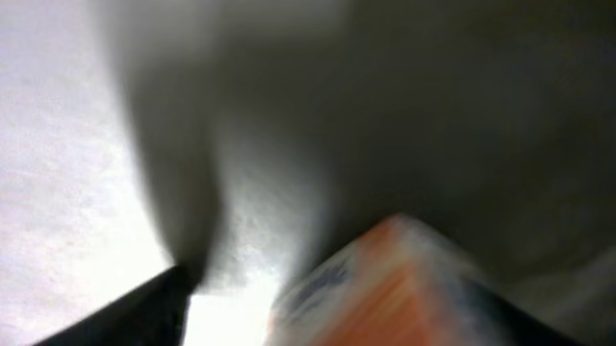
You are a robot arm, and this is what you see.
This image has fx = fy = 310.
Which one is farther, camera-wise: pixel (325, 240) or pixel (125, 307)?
Pixel (325, 240)

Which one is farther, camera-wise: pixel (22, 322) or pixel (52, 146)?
Pixel (22, 322)

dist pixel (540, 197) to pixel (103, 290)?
13.4 centimetres

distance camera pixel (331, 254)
9.4 centimetres

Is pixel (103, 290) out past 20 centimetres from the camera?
No

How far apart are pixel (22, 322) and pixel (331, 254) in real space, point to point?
10.4 centimetres

